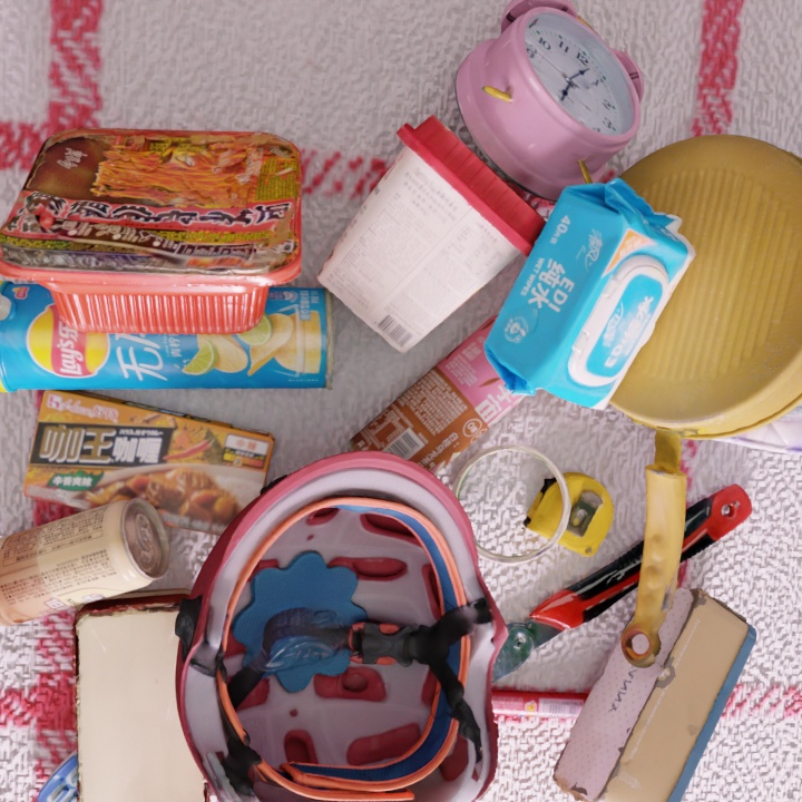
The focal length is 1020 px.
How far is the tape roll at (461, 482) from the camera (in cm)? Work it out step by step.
Opposite edges: (512, 444), (512, 564)
Real size ≈ 8.6 cm
Size in the image = 564 − 444 = 120 px
Depth = focal length × real size ÷ size in the image = 1020 × 8.6 ÷ 120 = 73.1 cm
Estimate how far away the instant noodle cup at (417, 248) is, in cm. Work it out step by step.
Opposite edges: (487, 165), (350, 310)
Real size ≈ 13.0 cm
Size in the image = √((487 − 350)² + (310 − 165)²) = 199 px
Depth = focal length × real size ÷ size in the image = 1020 × 13.0 ÷ 199 = 66.6 cm
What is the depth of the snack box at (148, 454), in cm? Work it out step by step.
Opposite edges: (33, 436), (266, 481)
Real size ≈ 16.2 cm
Size in the image = √((266 − 33)² + (481 − 436)²) = 237 px
Depth = focal length × real size ÷ size in the image = 1020 × 16.2 ÷ 237 = 69.7 cm
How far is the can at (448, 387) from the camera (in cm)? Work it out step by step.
Opposite edges: (350, 442), (493, 319)
Real size ≈ 13.0 cm
Size in the image = √((493 − 350)² + (442 − 319)²) = 189 px
Depth = focal length × real size ÷ size in the image = 1020 × 13.0 ÷ 189 = 70.2 cm
